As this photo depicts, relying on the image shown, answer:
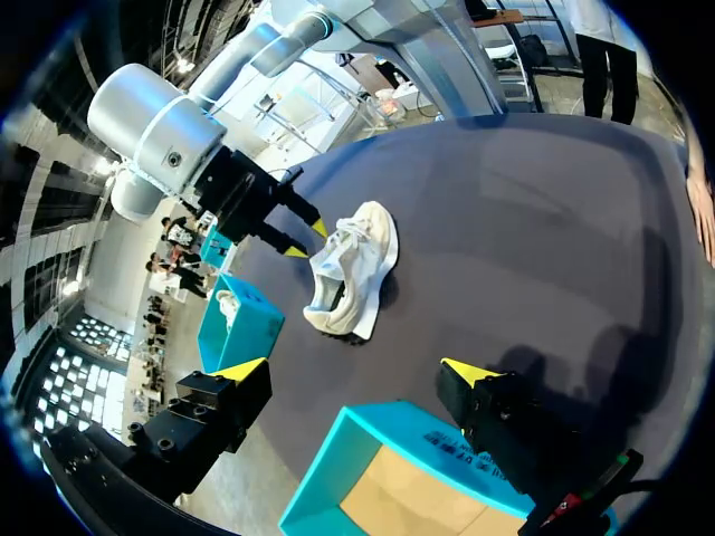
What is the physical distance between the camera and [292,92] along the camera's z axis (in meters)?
2.608

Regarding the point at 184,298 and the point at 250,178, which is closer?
the point at 250,178

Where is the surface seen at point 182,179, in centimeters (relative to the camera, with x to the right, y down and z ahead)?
(-17.9, -9.8, 18.2)

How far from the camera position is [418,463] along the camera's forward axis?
15.8 cm

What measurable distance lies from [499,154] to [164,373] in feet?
29.624

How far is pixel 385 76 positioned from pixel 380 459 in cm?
312.2

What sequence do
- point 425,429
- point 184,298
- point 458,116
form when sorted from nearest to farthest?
point 425,429 → point 458,116 → point 184,298

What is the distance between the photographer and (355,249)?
0.397 metres

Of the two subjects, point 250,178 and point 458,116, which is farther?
point 458,116

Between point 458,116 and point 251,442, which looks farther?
point 251,442

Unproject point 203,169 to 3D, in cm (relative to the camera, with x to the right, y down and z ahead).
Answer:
(-15.9, -11.0, 19.3)

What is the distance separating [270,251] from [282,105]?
3751 millimetres

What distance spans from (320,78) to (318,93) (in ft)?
0.816

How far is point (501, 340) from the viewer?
10.72 inches

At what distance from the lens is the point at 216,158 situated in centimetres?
20.0

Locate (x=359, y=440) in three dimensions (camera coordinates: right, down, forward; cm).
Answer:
(0.5, 22.7, 26.3)

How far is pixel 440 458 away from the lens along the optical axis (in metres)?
0.168

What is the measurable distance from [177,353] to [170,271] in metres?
2.357

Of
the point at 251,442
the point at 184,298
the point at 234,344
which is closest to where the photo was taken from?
the point at 234,344

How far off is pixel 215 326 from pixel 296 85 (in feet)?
10.905

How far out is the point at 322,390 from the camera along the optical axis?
1.468ft

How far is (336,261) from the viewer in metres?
0.406

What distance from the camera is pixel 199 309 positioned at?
4373mm
